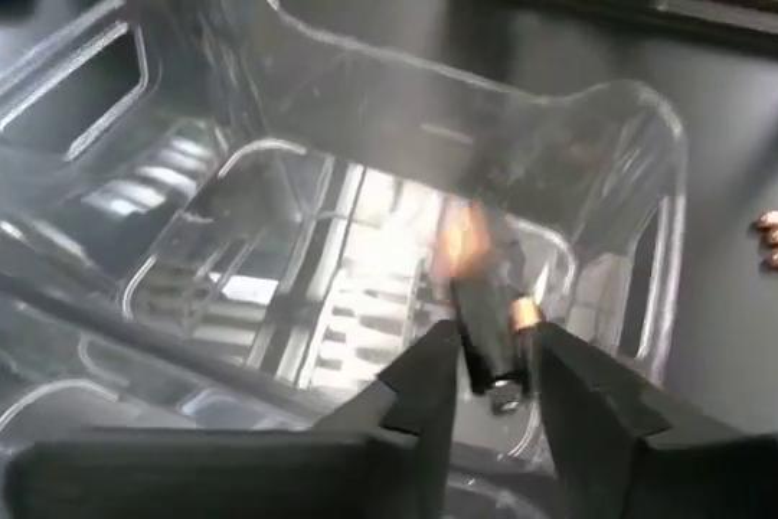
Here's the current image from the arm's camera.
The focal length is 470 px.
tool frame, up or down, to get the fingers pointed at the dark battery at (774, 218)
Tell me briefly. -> The gripper should go down.
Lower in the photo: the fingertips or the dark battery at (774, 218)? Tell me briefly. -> In the photo, the fingertips appear lower than the dark battery at (774, 218).
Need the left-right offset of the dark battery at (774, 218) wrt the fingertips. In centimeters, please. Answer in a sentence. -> To be in line with the dark battery at (774, 218), the fingertips should slide 21.9 centimeters right.
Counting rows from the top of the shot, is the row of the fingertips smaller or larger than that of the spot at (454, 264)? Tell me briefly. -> The row number is larger for the fingertips.
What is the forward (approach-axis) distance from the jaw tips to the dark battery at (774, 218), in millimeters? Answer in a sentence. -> Counting only the direction the gripper points, the dark battery at (774, 218) is ahead of the jaw tips by 228 millimeters.
